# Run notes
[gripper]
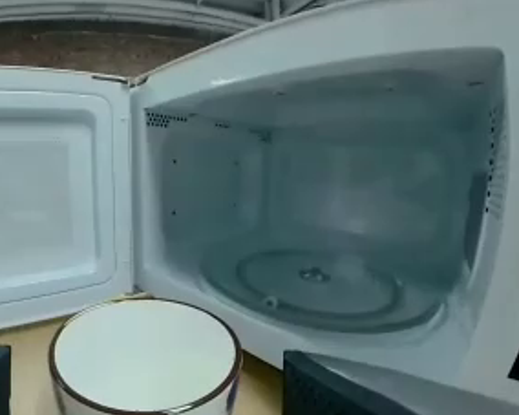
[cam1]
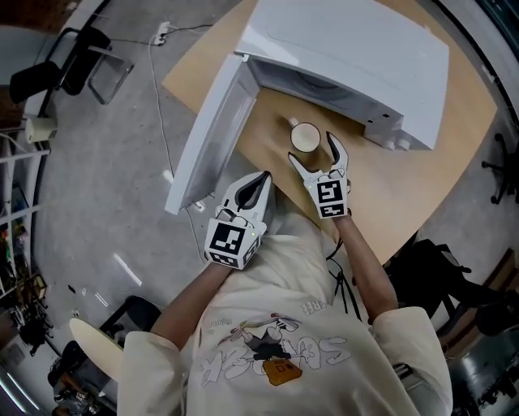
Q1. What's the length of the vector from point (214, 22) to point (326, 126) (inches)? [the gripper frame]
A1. 122

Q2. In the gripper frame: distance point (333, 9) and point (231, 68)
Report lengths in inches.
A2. 3

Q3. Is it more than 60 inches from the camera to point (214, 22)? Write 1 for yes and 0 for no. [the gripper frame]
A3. 1

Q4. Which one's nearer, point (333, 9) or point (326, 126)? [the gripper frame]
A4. point (333, 9)

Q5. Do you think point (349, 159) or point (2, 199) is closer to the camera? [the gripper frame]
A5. point (2, 199)

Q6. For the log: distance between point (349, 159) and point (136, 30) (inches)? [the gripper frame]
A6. 123

